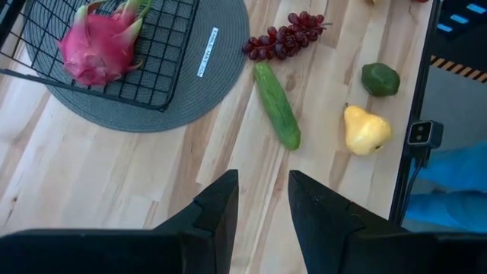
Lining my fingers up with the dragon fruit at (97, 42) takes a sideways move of 8 inches to the left.
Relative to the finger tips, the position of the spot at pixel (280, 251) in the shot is lower.
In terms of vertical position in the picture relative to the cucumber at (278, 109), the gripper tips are further down.
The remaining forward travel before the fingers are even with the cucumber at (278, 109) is 12 inches.
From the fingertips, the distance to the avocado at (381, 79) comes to 16 inches.
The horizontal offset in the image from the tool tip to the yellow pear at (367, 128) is 7 inches to the right.
